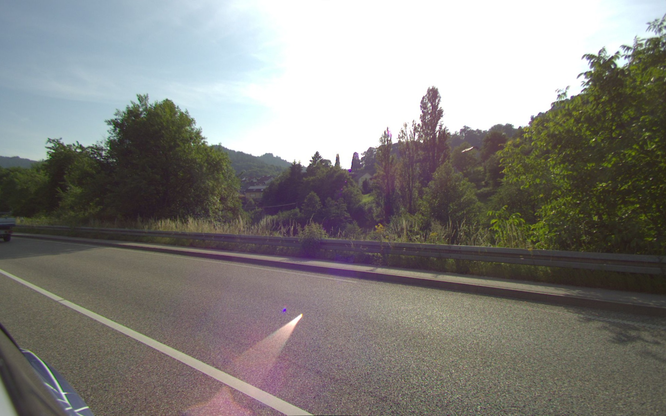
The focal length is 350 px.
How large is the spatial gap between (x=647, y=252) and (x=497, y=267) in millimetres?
2384

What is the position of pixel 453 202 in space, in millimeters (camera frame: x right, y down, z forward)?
(9614, -321, 26491)

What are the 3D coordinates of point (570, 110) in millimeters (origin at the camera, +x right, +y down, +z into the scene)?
(5123, -1981, 7298)

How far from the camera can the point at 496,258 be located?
7.25m

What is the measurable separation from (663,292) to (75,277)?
12.0m

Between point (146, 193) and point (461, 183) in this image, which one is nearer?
point (146, 193)

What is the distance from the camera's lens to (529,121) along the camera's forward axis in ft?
26.2

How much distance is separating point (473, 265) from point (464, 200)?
68.9 feet

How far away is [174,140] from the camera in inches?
876

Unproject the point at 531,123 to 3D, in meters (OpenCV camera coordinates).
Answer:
(4.88, -1.93, 8.30)

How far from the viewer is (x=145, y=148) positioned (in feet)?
72.9

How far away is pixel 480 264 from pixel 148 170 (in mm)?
20346

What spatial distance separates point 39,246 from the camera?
18.5 metres

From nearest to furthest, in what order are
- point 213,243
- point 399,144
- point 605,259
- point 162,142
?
point 605,259, point 213,243, point 162,142, point 399,144

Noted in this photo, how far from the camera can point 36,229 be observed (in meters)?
26.5

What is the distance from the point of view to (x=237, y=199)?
120 ft

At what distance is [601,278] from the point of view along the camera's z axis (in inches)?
239

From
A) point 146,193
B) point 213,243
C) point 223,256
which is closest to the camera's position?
point 223,256

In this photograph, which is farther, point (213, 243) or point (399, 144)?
point (399, 144)

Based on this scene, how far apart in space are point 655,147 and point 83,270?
13576mm

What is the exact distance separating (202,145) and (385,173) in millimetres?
59113

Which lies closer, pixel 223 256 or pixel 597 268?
pixel 597 268

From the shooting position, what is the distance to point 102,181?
78.7 ft
